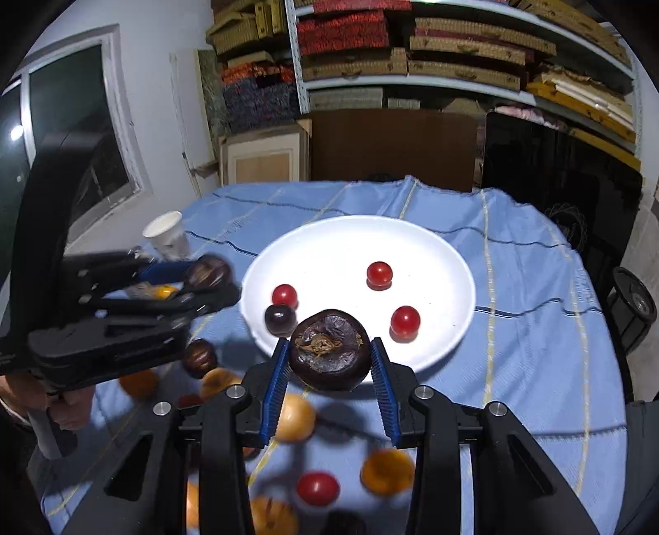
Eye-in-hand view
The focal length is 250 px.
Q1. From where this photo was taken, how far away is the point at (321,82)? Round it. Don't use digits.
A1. one hundred centimetres

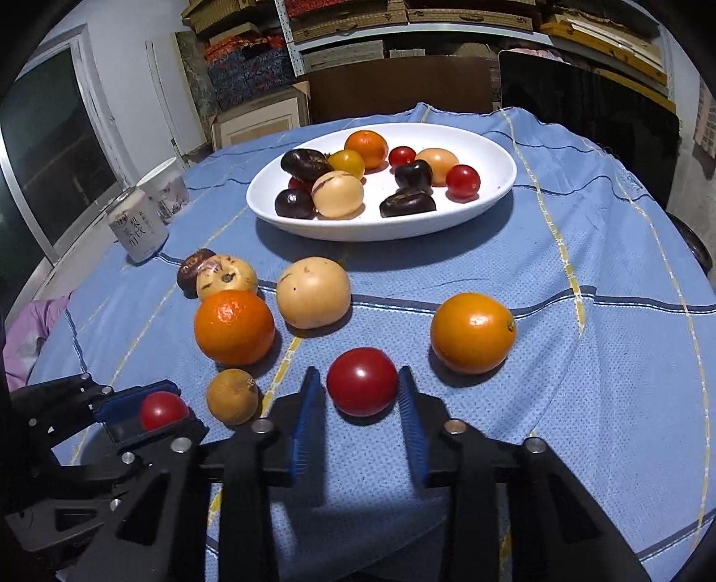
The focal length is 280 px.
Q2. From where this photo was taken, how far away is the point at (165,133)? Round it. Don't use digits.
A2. ninety-seven centimetres

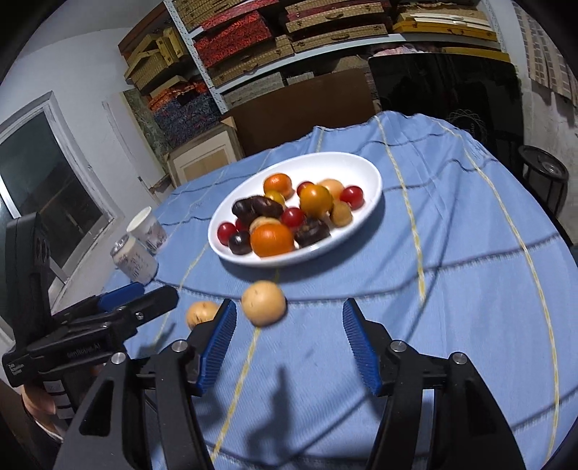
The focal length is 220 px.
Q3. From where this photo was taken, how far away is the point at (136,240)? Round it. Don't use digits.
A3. thirty-three centimetres

